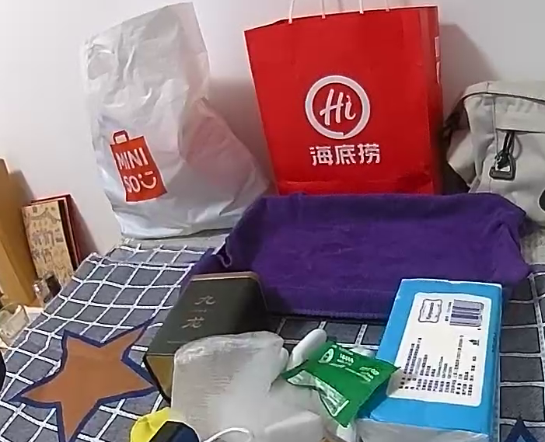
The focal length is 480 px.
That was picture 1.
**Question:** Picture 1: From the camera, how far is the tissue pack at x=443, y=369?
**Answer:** 29.9 cm

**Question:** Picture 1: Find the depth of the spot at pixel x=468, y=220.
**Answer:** 54.7 cm

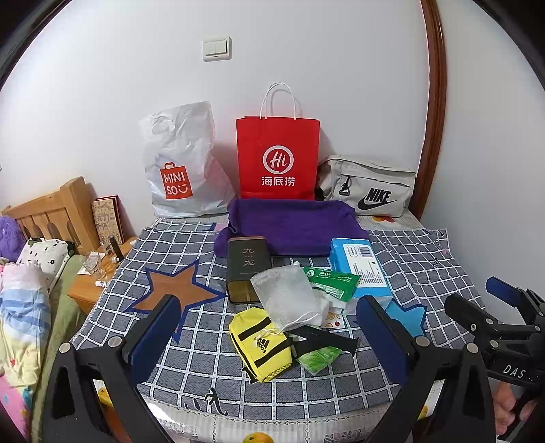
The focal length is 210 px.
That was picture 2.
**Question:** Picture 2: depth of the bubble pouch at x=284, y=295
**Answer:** 30.0 cm

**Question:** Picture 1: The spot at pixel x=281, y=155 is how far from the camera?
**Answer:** 66.2 cm

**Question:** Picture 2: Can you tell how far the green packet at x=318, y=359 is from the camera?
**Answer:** 25.5 cm

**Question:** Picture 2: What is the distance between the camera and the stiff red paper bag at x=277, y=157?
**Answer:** 54.9 cm

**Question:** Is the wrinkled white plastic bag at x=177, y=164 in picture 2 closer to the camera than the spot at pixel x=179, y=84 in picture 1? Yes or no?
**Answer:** yes

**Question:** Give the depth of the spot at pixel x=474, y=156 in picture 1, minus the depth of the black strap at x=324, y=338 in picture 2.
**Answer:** 29.2 cm

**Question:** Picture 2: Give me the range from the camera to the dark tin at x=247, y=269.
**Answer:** 34.4 cm

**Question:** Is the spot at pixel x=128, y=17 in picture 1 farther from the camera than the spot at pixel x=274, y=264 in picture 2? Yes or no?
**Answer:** yes

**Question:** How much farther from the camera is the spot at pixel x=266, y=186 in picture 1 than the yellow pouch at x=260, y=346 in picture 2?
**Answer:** 44.7 cm

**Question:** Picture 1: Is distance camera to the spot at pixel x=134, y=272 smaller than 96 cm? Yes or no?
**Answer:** yes

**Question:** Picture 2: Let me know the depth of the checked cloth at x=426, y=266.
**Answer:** 41.9 cm

